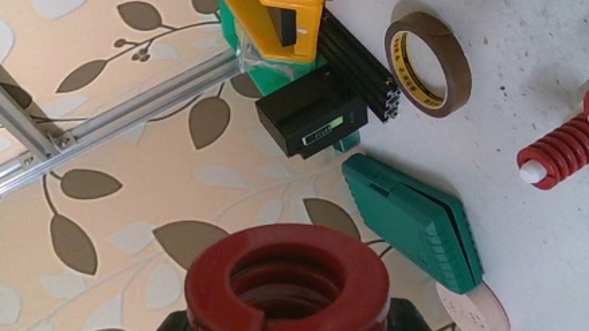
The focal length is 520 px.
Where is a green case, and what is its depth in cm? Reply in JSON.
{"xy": [416, 217], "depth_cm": 59.2}
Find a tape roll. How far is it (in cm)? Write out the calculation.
Location: (418, 24)
Edges: (405, 16), (452, 111)
Size in pixels = sqrt((452 - 405)**2 + (111 - 16)**2) = 106 px
True size ~ 9.5 cm
Distance = focal length * true size / size in pixels = 520 * 9.5 / 106 = 46.6 cm
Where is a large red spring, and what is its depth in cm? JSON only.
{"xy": [287, 300], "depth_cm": 9.5}
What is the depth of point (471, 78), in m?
0.449
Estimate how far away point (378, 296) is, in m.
0.079
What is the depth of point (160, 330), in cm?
8.1
